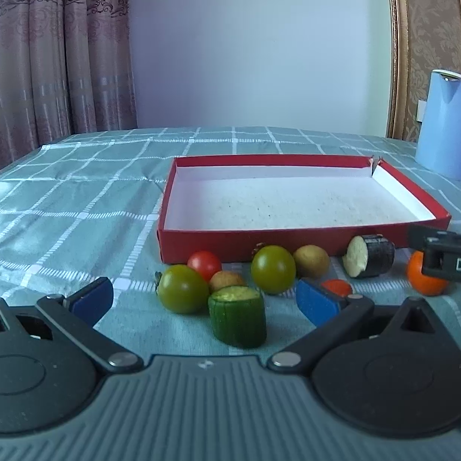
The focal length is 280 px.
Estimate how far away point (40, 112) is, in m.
0.816
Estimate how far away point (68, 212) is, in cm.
31.8
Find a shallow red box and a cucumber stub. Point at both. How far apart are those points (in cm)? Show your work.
Shallow red box: pixel (224, 205), depth ≈ 31.9 cm
Cucumber stub: pixel (236, 308), depth ≈ 14.5 cm
Offset in the image plane ≈ 6.0 cm
Depth offset = 31.9 − 14.5 = 17.4 cm
Distance = √(offset in the image plane² + depth offset²) = √(6.0² + 17.4²) = 18.4 cm
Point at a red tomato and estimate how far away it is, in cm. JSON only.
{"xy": [203, 261], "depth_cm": 20.8}
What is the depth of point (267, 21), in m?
0.978
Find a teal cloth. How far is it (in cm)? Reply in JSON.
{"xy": [68, 215], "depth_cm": 30.9}
